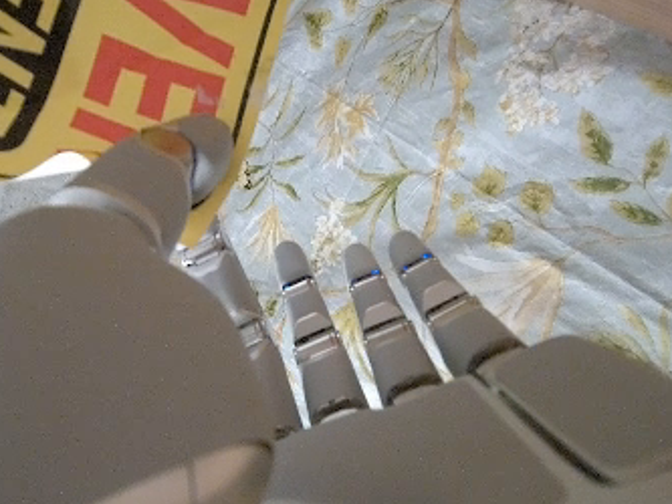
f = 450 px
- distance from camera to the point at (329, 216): 62.2 cm.
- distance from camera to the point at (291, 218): 66.4 cm.
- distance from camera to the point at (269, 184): 69.2 cm.
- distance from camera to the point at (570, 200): 45.3 cm.
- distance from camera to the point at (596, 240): 43.3 cm.
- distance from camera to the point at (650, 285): 40.1 cm.
